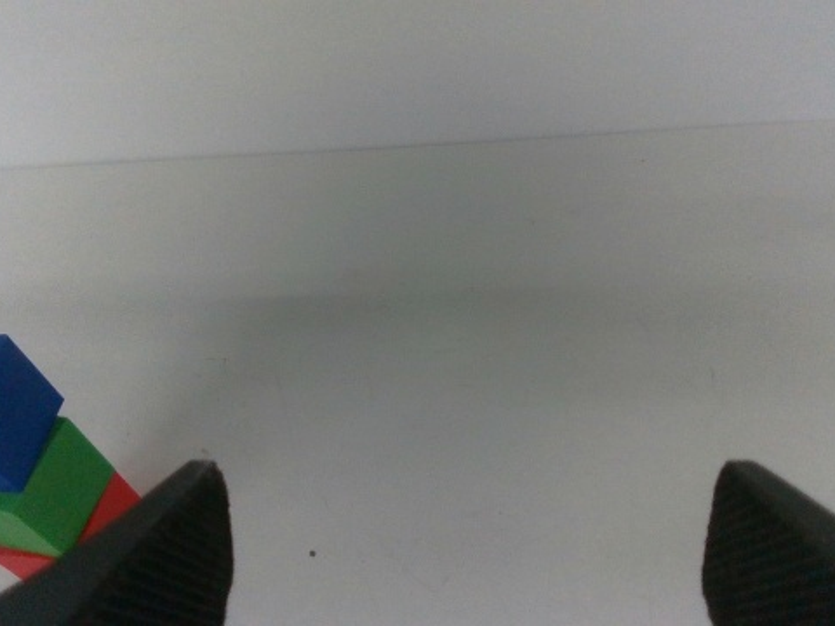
Q1. How far laterally do the gripper fingers have to travel to be aligned with the green cube?
A1. 185 mm left, more or less.

Q2. In gripper-forward terms, how far away is the green cube from the tips?
A2. Still 199 mm.

